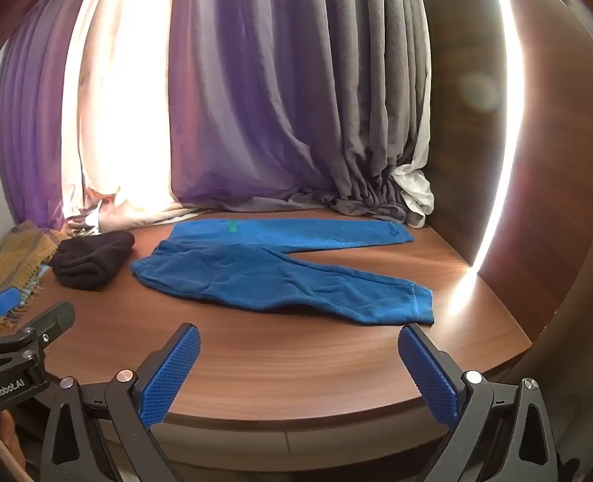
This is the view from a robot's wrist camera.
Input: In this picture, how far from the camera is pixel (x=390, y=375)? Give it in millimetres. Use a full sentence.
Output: The distance between the lens and pixel (x=390, y=375) is 277mm.
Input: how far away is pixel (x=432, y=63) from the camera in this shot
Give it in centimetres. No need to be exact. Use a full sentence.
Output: Pixel (x=432, y=63) appears at a camera distance of 47cm.
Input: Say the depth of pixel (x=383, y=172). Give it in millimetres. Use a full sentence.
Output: From the viewpoint of this photo, pixel (x=383, y=172) is 653mm away.
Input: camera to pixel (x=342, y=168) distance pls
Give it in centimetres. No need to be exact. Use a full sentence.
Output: In this image, the depth of pixel (x=342, y=168) is roughly 63cm.
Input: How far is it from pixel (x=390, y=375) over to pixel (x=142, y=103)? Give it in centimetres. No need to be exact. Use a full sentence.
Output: The direct distance between pixel (x=390, y=375) and pixel (x=142, y=103) works out to 88cm.
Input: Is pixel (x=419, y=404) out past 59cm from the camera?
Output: no
